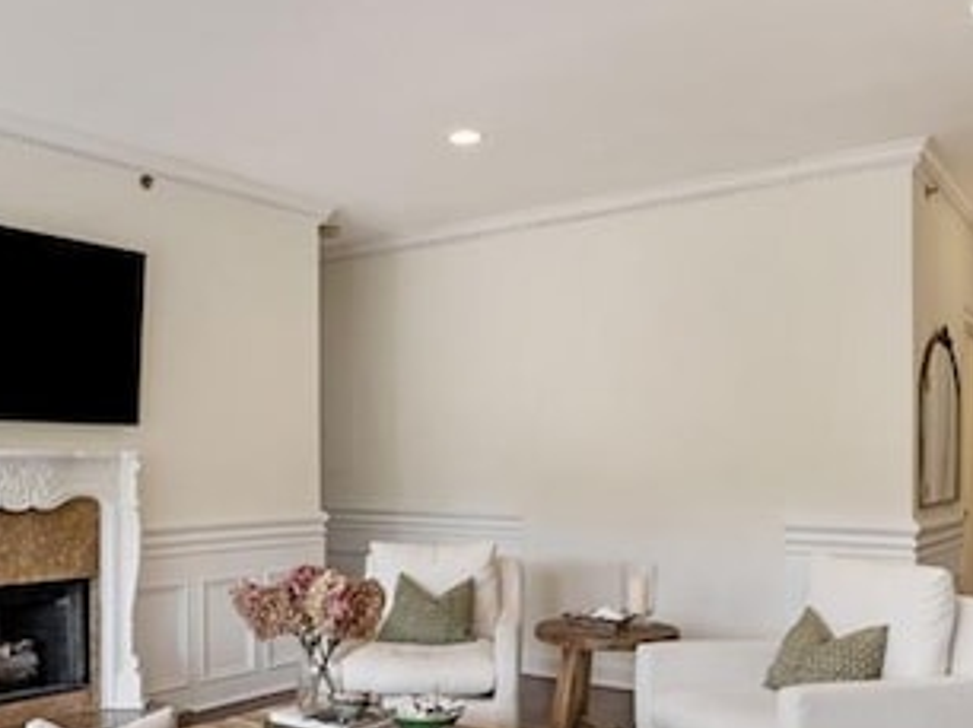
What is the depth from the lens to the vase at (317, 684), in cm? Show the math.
Edges: (317, 659), (317, 717)
Physical size parallel to the image plane ≈ 16.7 cm
Size in the image = 717 − 659 = 58 px
Focal length ≈ 1090 px
Depth = focal length × physical size / size in the image = 1090 × 16.7 / 58 = 313.8 cm
